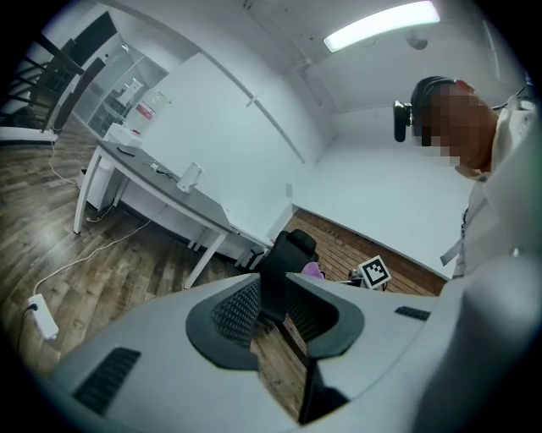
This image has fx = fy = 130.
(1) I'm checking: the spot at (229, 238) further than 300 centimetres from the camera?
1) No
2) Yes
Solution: 1
